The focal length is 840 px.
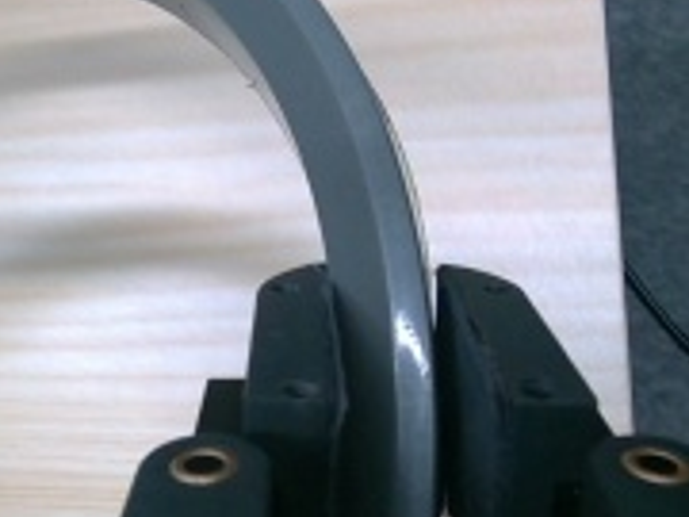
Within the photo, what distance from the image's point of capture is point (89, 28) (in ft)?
0.90

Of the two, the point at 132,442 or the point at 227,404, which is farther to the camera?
the point at 132,442

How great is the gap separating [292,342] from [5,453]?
15.8 cm

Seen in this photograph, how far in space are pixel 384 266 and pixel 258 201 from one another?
0.14 m

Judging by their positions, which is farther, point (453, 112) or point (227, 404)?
point (453, 112)

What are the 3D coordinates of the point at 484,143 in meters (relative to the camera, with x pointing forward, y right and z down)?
(0.223, 0.037, -0.030)

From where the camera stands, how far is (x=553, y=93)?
0.737 feet

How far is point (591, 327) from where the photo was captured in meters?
0.20

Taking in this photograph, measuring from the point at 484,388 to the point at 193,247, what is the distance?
15.9 centimetres

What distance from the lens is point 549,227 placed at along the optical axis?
208 mm

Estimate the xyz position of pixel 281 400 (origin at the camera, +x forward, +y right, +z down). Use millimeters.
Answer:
(75, -6, 13)

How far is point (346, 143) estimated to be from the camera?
106 mm

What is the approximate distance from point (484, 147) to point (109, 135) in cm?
11.3

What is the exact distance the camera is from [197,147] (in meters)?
0.24

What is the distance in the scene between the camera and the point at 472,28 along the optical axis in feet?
0.79

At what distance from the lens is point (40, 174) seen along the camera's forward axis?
0.25 meters

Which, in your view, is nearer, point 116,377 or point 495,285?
point 495,285
